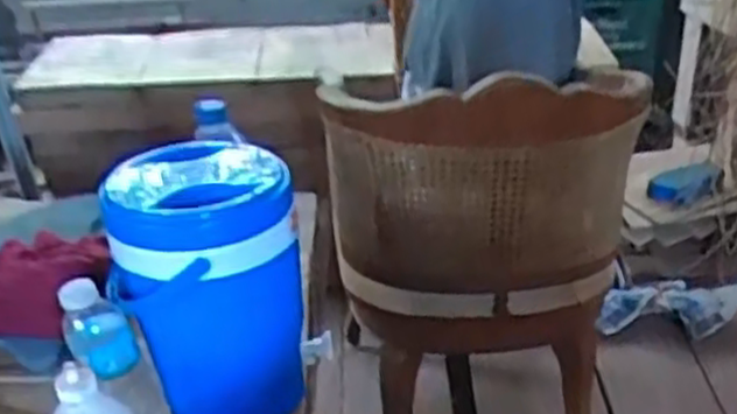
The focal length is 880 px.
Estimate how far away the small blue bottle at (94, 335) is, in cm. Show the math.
Edges: (77, 278), (116, 378)
Actual span ≈ 10.1 cm
Span in pixels = √((116 - 77)² + (378 - 278)²) = 107 px
Depth = focal length · actual span / span in pixels = 880 · 10.1 / 107 = 83.1 cm
